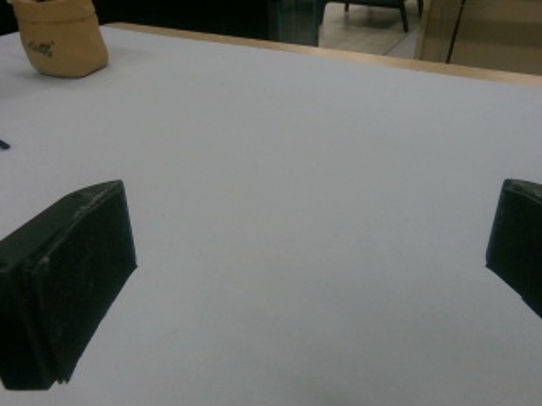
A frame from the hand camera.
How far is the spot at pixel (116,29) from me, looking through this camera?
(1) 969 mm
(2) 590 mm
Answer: 2
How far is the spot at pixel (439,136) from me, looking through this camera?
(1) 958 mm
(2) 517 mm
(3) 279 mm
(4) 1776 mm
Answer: 3
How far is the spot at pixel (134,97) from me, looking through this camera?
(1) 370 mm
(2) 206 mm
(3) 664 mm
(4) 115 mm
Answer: 1
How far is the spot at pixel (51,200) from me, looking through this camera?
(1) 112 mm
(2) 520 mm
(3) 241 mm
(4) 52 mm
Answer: 3
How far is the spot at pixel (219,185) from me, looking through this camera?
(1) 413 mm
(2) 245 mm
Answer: 2
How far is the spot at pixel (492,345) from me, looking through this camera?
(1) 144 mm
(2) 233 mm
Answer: 1
